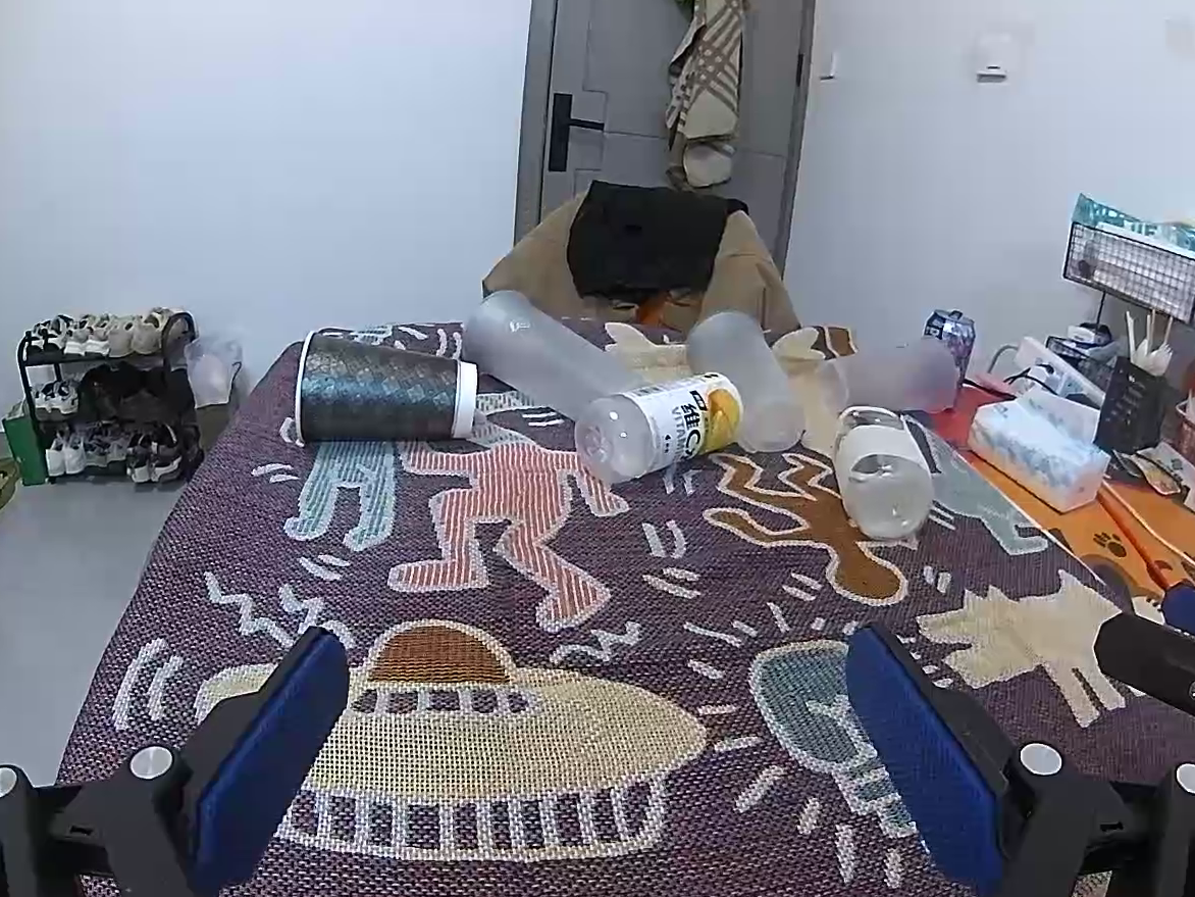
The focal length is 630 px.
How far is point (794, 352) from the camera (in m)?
0.696
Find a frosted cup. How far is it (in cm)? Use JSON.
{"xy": [727, 342], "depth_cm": 58.5}
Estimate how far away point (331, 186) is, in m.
1.582
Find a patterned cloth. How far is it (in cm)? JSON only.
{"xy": [596, 844], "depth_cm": 21.0}
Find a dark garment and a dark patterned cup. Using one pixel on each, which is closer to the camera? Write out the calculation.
Dark garment: at (636, 245), depth ≈ 112.0 cm
Dark patterned cup: at (353, 393), depth ≈ 43.6 cm
Comparison: 43.6 < 112.0
Closer to the camera: dark patterned cup
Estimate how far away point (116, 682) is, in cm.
21.8
